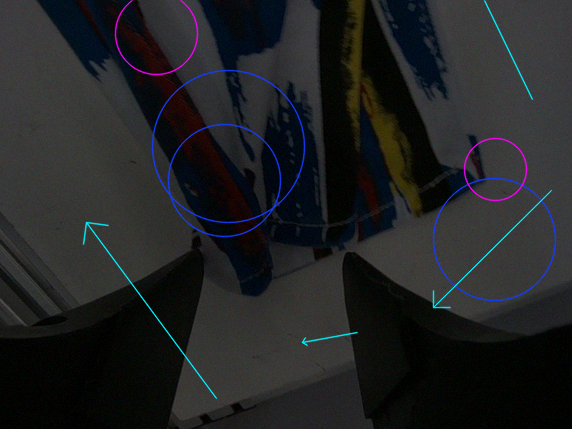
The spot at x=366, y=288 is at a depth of 10.5 centimetres.
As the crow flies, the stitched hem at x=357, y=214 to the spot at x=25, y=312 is 21.8 centimetres.
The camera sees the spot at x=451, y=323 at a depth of 7.4 centimetres.
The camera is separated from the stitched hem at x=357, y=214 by 19.0 centimetres.
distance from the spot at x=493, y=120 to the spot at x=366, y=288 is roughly 13.2 centimetres
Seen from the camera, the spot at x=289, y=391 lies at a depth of 25.8 centimetres.
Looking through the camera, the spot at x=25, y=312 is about 22.2 centimetres away.
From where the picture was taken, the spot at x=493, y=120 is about 17.8 centimetres away.
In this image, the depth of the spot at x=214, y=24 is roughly 14.7 centimetres.
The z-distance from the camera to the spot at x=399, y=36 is 15.9 centimetres.
